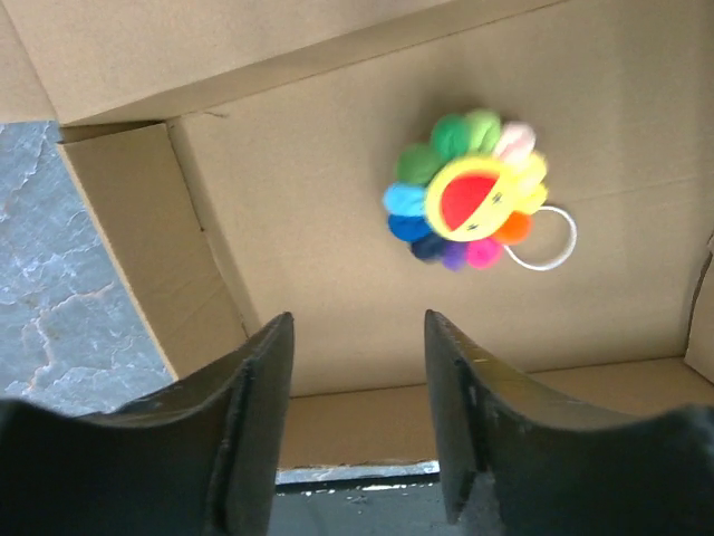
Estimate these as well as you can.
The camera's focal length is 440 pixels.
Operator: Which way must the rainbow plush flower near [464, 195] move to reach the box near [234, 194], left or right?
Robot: left
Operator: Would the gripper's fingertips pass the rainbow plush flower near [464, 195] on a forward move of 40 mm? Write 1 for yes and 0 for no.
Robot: 0
